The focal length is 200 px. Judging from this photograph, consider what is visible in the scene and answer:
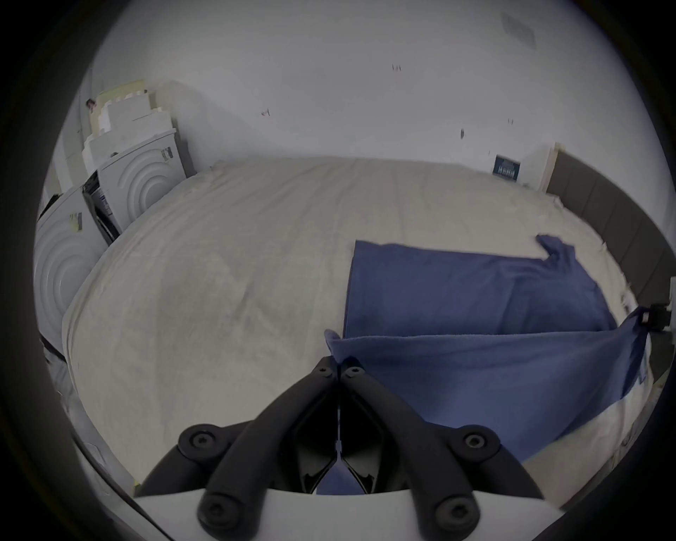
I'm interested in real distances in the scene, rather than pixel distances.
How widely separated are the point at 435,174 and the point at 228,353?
2.622ft

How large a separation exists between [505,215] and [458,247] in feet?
0.953

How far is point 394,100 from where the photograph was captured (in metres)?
0.655

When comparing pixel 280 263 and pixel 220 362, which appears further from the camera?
pixel 280 263

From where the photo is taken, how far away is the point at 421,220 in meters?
0.382

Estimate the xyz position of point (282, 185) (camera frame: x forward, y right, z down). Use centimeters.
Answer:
(54.4, -16.6, -25.4)

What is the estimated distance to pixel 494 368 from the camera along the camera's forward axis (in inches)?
6.37

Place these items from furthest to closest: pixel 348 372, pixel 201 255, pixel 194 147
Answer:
pixel 194 147 → pixel 201 255 → pixel 348 372

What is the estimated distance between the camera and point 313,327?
225 millimetres

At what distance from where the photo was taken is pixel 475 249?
31.6 cm

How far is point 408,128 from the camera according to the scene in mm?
739

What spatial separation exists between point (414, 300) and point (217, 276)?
11.80 inches

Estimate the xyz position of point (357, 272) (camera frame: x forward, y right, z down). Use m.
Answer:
(0.280, 0.026, 0.002)

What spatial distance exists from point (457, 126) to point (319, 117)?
66.2cm

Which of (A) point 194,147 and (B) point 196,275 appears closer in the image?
(B) point 196,275

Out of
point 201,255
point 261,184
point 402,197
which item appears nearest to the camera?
point 201,255

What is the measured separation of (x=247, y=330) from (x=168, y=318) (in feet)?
0.501

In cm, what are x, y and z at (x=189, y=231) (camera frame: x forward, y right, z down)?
(39.8, -36.8, -9.9)

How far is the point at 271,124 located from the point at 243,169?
0.306 metres

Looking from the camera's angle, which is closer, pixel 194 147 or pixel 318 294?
pixel 318 294

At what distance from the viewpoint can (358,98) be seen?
2.223 ft

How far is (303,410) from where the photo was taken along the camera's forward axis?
6.2cm

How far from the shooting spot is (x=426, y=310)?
0.232 meters
